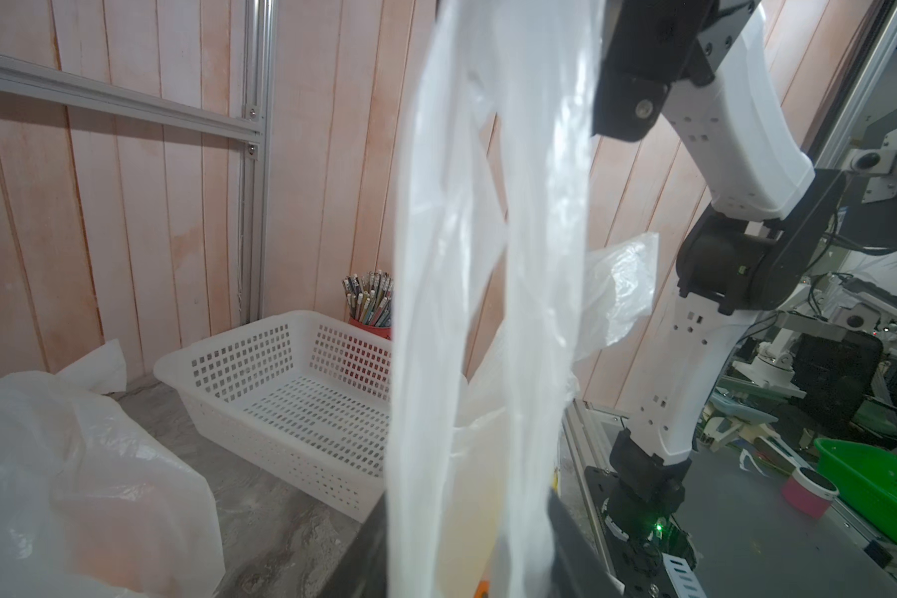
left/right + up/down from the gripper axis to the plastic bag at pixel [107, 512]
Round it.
25cm to the left, 14cm down
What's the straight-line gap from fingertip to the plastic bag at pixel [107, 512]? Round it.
about 30cm
